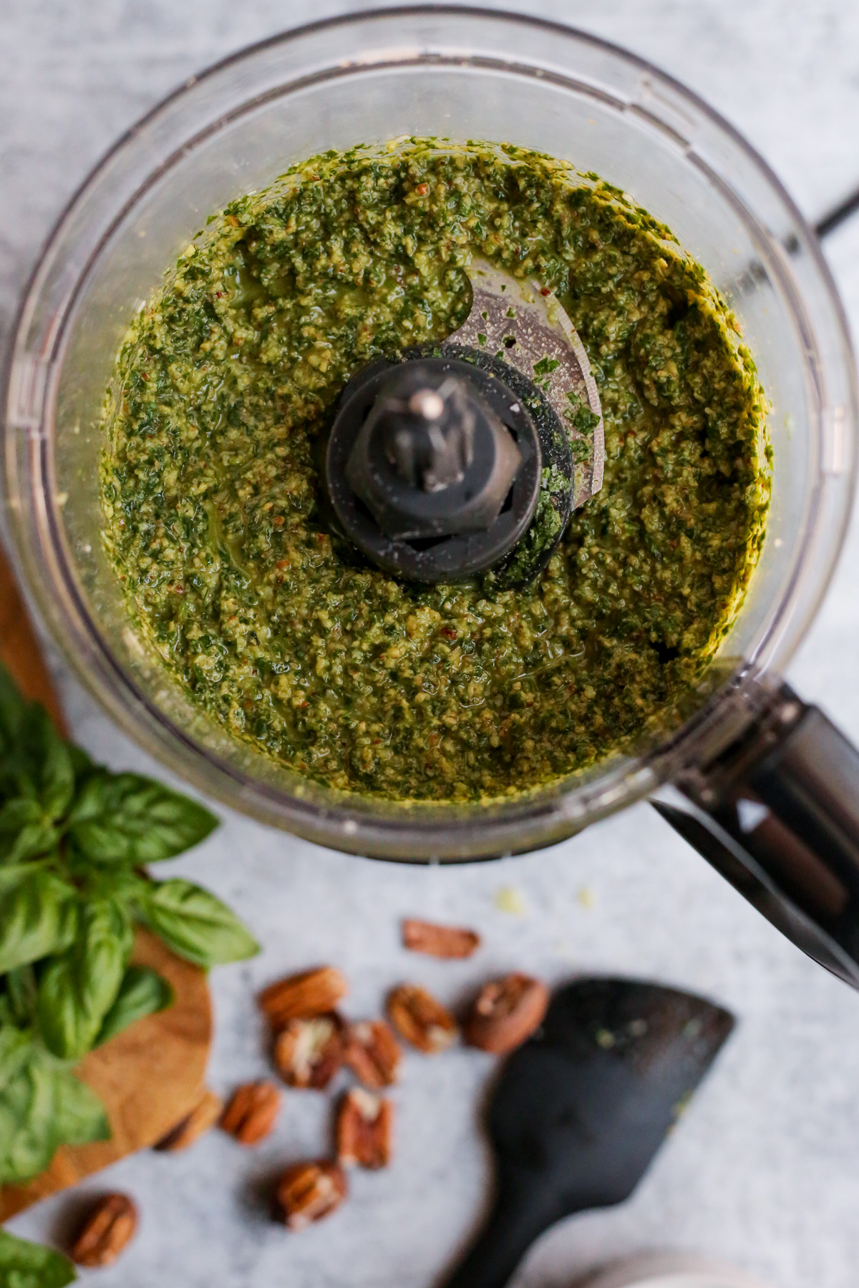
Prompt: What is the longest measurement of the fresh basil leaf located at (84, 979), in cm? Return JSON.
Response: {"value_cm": 5.0}

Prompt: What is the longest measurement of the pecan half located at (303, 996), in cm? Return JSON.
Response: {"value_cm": 2.9}

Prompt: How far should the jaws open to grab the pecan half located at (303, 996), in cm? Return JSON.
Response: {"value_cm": 1.5}

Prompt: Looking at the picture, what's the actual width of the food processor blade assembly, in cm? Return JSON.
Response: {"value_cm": 8.3}

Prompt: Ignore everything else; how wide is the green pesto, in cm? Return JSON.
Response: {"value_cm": 17.9}

